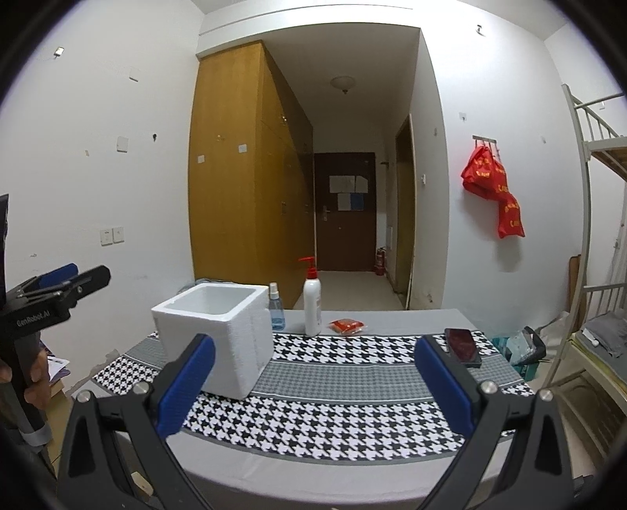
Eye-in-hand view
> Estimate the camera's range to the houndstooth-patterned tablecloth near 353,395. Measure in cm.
Around 37.9 centimetres.
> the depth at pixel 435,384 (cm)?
Around 8.2 centimetres.
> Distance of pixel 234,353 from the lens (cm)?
Around 34.0 centimetres.
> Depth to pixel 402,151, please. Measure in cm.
Around 260.2 centimetres.
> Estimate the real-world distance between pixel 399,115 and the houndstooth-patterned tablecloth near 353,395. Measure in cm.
Around 296.6 centimetres.
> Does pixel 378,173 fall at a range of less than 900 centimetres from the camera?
Yep.
